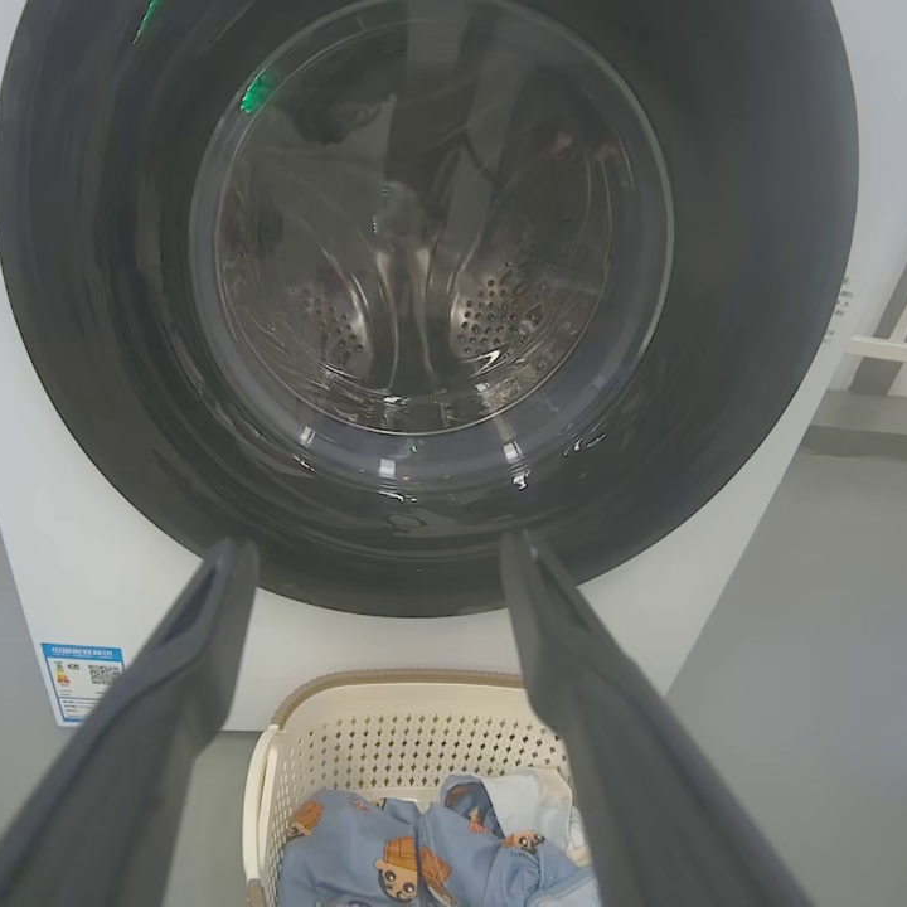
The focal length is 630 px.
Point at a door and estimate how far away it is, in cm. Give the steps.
Position in the image: (95, 316)
Endpoints: (11, 308), (833, 308)
Size in pixels = 833 − 11 = 822 px
True size ≈ 45.8 cm
Depth = focal length × true size ÷ size in pixels = 630 × 45.8 ÷ 822 = 35.1 cm
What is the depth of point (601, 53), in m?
0.310
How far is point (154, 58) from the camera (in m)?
0.289
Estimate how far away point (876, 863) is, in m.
0.536
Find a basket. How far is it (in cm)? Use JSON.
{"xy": [397, 745], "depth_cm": 53.5}
